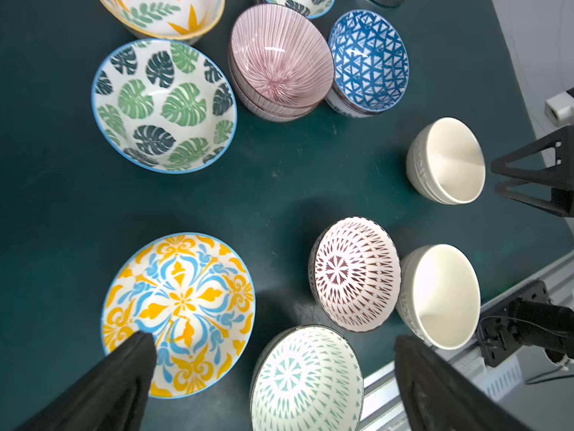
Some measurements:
Which one is more distant from the lens: the spot at pixel (109,282) or the spot at pixel (527,62)?
I'd go with the spot at pixel (527,62).
Which is closest to the camera between the spot at pixel (280,151) and the spot at pixel (548,286)?
Should be the spot at pixel (280,151).
Estimate the real-world distance between the spot at pixel (91,245) and the spot at pixel (280,151). Round it.
They're about 22 centimetres apart.
Work out how far the spot at pixel (220,95) is from the camera's viewpoint. Round it.
It's about 25 centimetres away.
